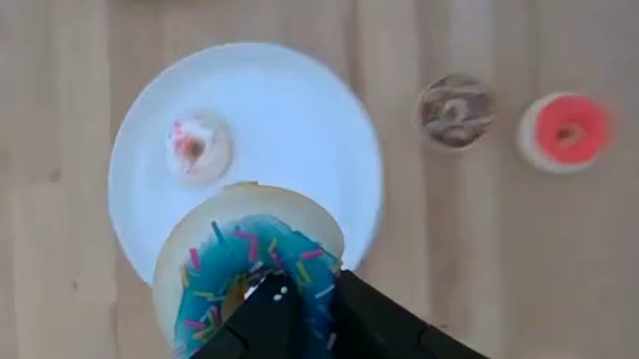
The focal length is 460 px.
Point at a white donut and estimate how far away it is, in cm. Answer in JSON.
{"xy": [198, 141], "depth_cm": 33.3}
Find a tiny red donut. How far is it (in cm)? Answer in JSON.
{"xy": [574, 118], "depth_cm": 28.2}
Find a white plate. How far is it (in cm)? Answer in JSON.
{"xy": [291, 110], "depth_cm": 32.9}
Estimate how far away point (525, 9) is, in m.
0.30
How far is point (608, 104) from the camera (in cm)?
29.5
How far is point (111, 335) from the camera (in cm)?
36.6
